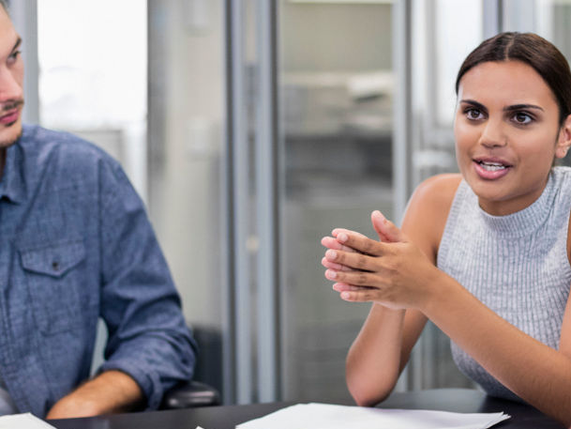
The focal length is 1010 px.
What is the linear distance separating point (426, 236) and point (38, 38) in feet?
6.26

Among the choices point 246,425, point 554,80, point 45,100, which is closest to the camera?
point 246,425

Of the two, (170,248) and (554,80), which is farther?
(170,248)

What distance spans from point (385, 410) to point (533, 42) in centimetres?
80

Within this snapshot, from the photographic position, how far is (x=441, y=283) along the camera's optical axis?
1.70 meters

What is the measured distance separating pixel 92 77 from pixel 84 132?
0.68 feet

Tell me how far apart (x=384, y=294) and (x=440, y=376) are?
2.61m

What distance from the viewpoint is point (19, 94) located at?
2.26 metres

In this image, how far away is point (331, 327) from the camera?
13.7 ft

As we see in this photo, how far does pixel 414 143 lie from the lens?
412 centimetres

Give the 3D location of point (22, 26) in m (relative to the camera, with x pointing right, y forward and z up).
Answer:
(-0.88, 3.49, 0.63)

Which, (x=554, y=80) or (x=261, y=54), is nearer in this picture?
(x=554, y=80)

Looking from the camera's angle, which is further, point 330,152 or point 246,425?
point 330,152

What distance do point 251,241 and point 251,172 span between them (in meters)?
0.27

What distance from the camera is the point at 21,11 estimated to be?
3.48 metres

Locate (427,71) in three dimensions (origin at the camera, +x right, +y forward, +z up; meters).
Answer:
(0.57, 4.11, 0.58)

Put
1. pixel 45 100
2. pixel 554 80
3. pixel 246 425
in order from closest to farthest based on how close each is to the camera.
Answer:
pixel 246 425 → pixel 554 80 → pixel 45 100

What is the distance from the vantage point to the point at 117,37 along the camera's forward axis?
3850 millimetres

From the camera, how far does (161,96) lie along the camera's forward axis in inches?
156

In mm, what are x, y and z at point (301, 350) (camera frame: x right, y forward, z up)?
(66, 4150, -559)

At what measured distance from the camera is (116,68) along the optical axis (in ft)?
12.7

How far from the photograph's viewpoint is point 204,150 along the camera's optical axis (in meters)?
4.03

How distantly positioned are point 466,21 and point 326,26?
1.83ft
